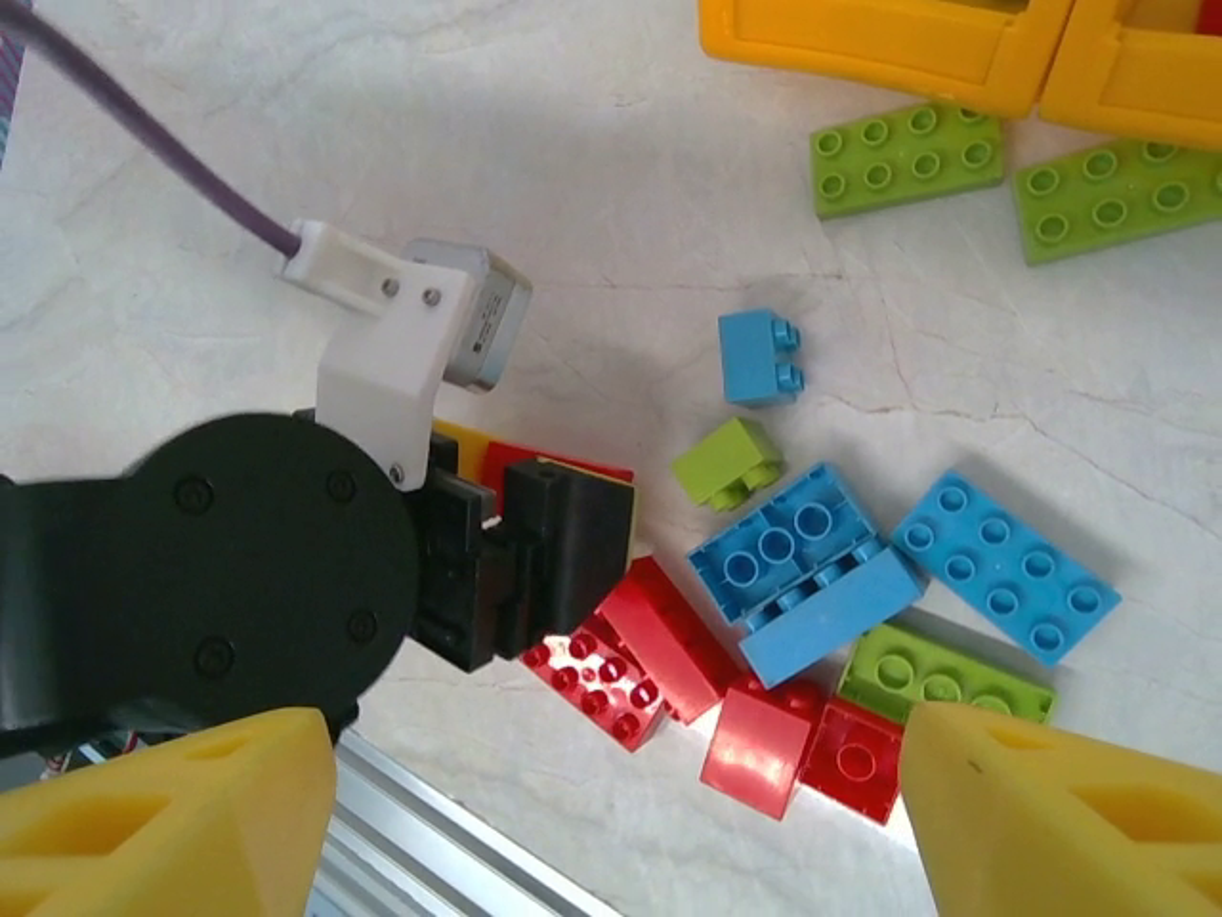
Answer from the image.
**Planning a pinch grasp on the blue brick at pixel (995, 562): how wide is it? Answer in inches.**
1.2 in

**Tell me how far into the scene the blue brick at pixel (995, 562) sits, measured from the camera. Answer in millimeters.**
244 mm

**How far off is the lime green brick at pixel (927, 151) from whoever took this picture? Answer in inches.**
10.3 in

